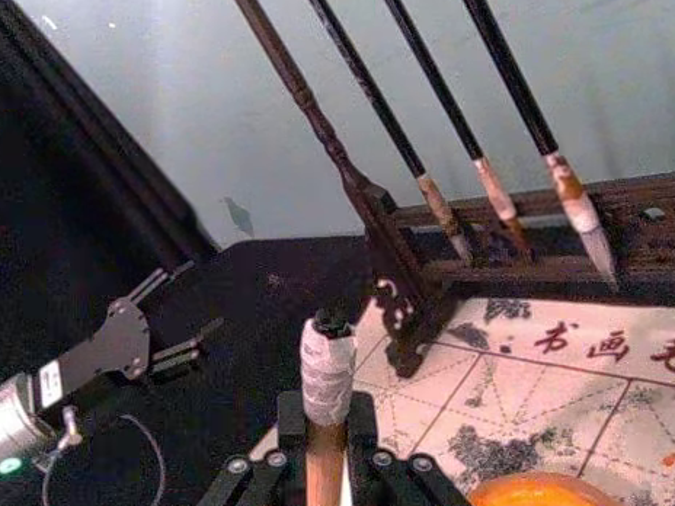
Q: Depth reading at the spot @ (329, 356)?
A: 13.5 centimeters
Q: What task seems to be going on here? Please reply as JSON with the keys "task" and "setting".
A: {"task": "a robot gripper seems to be holding or moving a brush-like object with a pale wrapping", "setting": "a calligraphy practice area"}
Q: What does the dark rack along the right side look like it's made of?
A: It looks like it's made of dark, carved wood.
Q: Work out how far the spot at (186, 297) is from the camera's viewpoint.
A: 86.8 centimeters
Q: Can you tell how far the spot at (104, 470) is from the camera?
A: 58.0 centimeters
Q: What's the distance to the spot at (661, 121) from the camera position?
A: 36.4 centimeters
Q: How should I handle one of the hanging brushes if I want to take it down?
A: Hold it gently by its dark handle and keep the bristles from being bent or crushed.
